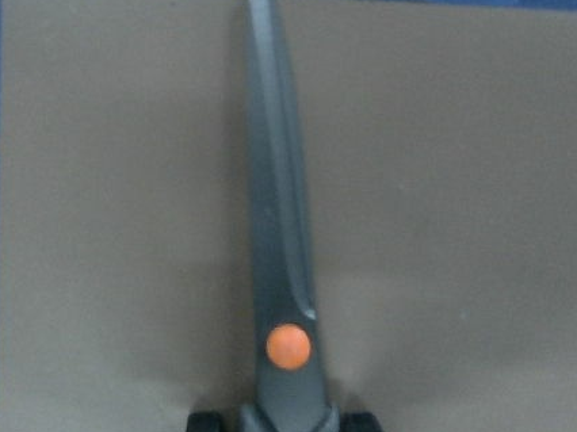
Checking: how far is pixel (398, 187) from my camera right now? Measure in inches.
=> 5.9
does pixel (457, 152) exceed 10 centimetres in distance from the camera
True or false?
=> true
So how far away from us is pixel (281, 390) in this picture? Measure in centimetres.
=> 14.4
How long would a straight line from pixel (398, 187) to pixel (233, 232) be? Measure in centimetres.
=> 4.0
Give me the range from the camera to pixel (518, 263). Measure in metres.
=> 0.155
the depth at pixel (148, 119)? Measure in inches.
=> 5.6
